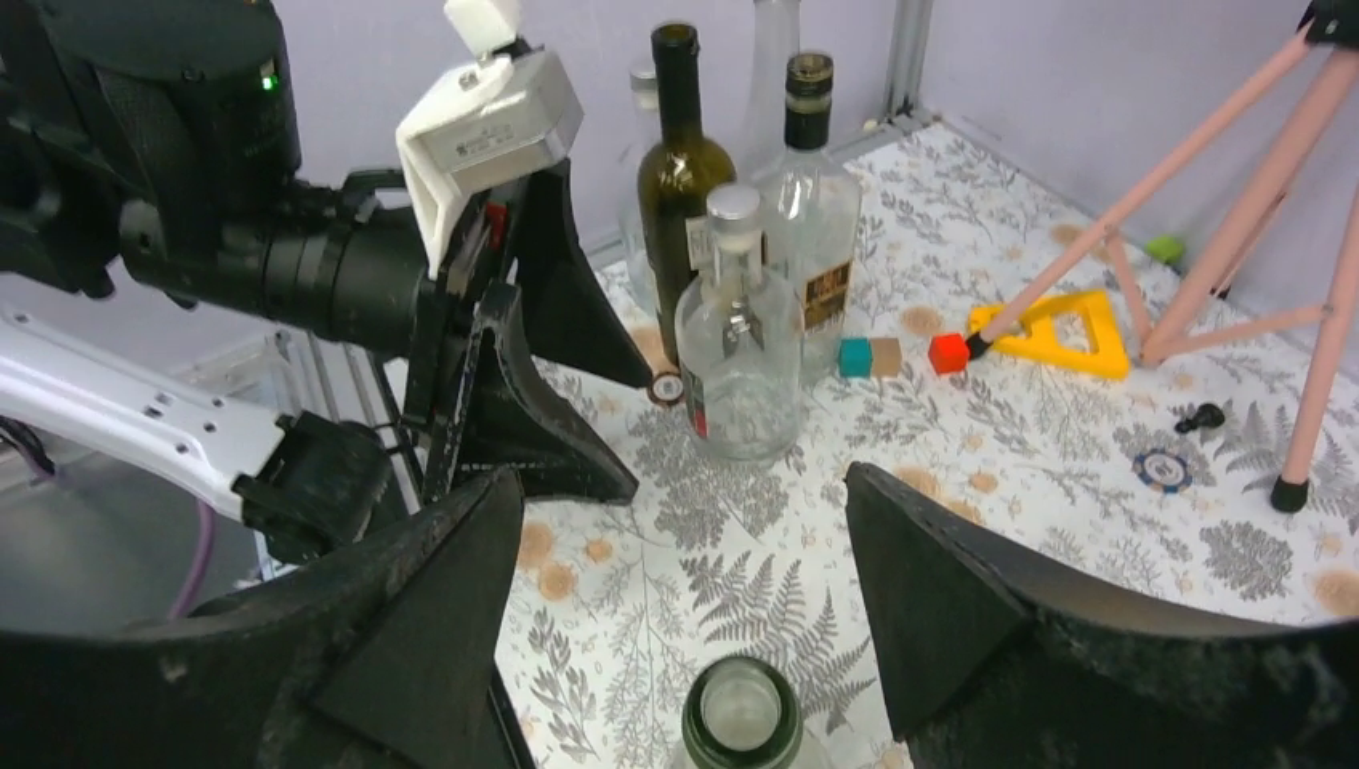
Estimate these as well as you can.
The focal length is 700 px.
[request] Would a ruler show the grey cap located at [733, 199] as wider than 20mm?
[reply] yes
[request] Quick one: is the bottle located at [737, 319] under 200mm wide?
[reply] yes
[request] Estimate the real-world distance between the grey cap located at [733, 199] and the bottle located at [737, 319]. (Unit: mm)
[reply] 86mm
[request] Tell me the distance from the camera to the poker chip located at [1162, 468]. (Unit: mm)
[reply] 531mm
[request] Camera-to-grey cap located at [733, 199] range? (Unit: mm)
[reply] 413mm
